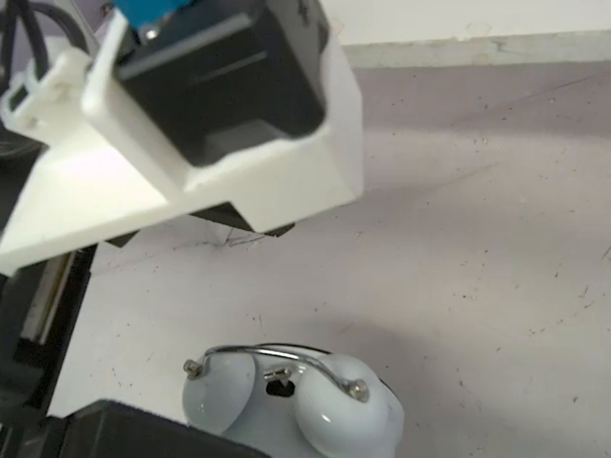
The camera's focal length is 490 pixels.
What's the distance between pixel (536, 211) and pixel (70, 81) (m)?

0.299 m

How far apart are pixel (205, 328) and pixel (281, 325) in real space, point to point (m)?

0.055 m

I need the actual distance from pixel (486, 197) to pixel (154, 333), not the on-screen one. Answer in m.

0.244 m

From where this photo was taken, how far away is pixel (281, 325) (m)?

0.320 m

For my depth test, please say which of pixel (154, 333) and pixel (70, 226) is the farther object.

pixel (154, 333)

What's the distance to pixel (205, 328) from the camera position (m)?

0.333 m

